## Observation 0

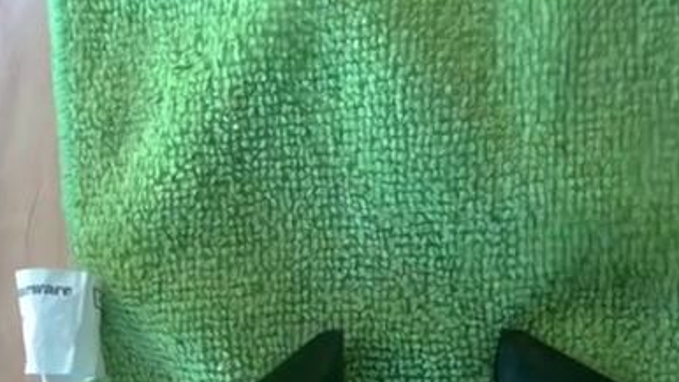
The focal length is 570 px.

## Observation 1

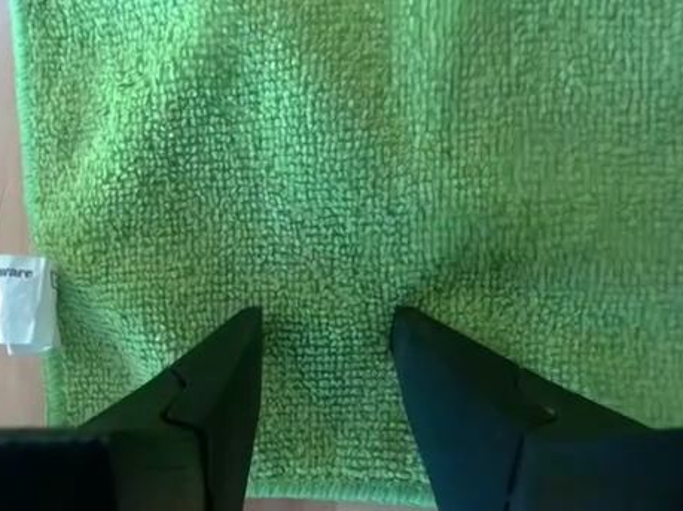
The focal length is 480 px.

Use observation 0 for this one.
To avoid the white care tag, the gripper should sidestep right.
